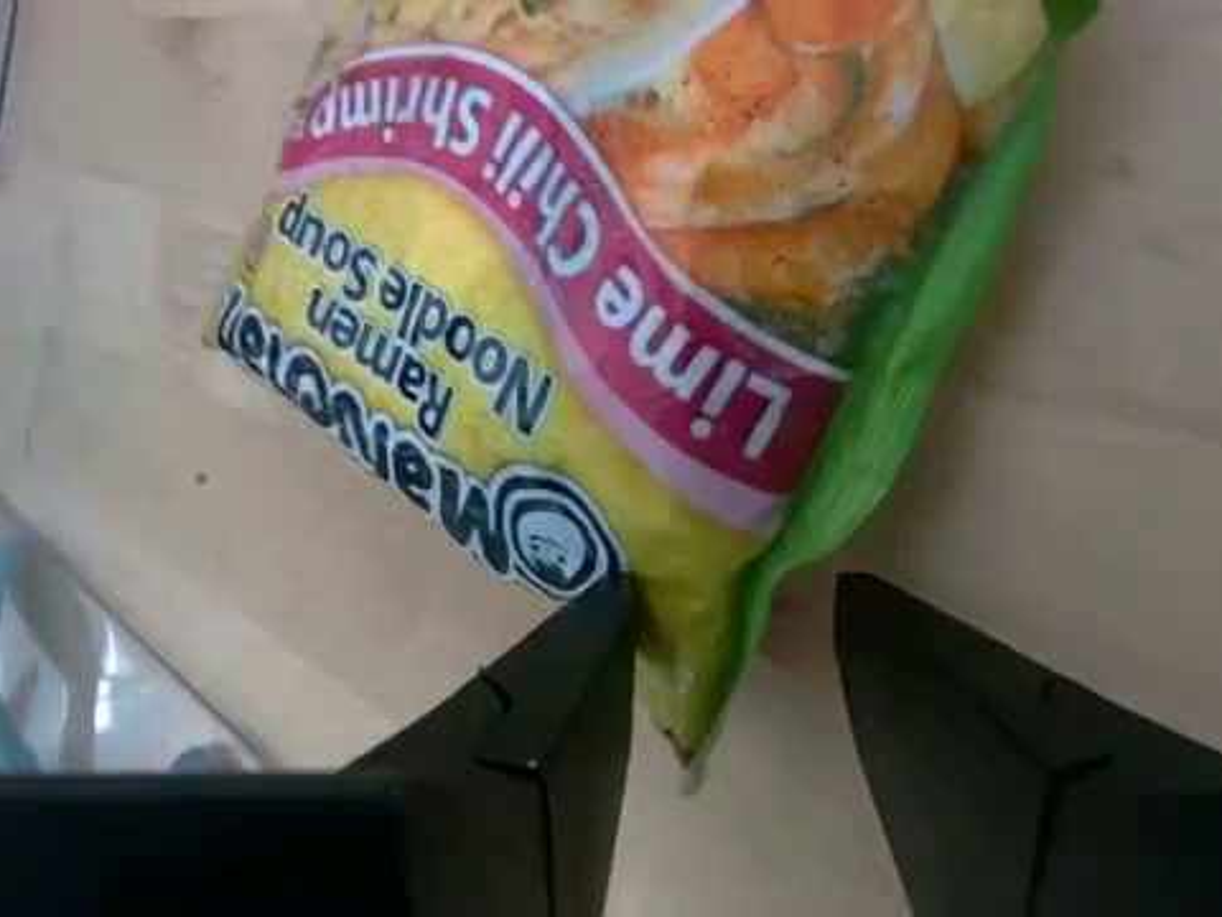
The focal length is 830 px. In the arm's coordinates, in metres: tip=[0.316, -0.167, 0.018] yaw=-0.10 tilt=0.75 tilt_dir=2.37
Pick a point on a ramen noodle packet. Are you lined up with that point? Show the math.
Ramen noodle packet: pixel (602, 284)
Spot straight below the gripper: (733, 603)
Gap right in the image ≈ -0.004 m
Gap up in the image ≈ 0.038 m
Image right, in the arm's axes = (cos(yaw), sin(yaw)) = (cos(-0.10), sin(-0.10)) = (0.995, -0.100)
Image up, in the arm's axes = (-sin(yaw), cos(yaw)) = (0.100, 0.995)
Move = gap right × image right + gap up × image up = -0.004 × (0.995, -0.100) + 0.038 × (0.100, 0.995) = (0.000, 0.038) m
Target = tip + move = (0.316, -0.167) + (0.000, 0.038) = (0.316, -0.129) m
Length of the move = √(0.000² + 0.038²) = 0.038 m
Lined up (within 0.02 m)? 0.038 ≥ 0.02, so no
